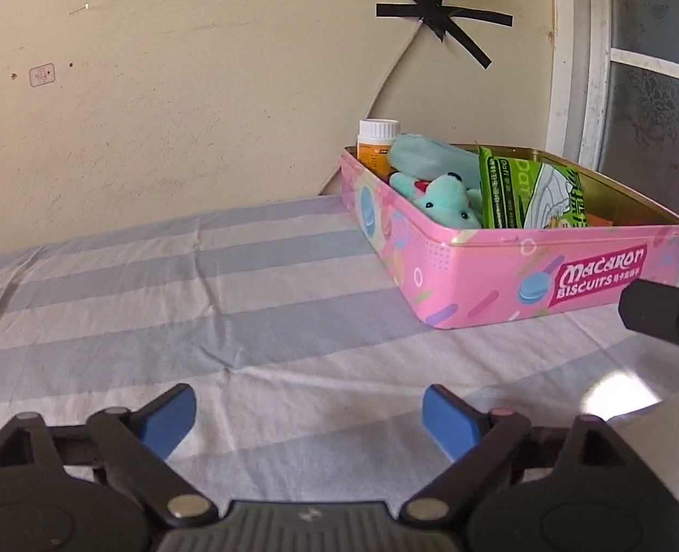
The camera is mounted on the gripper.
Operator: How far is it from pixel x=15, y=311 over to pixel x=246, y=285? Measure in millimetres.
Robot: 228mm
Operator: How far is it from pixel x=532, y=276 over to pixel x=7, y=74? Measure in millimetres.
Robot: 584mm
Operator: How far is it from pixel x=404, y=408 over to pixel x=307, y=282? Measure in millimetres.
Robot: 149mm
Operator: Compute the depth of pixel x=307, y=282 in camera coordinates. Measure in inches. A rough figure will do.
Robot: 13in
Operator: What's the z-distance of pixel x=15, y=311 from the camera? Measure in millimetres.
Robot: 286mm
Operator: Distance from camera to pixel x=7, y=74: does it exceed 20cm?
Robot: Yes
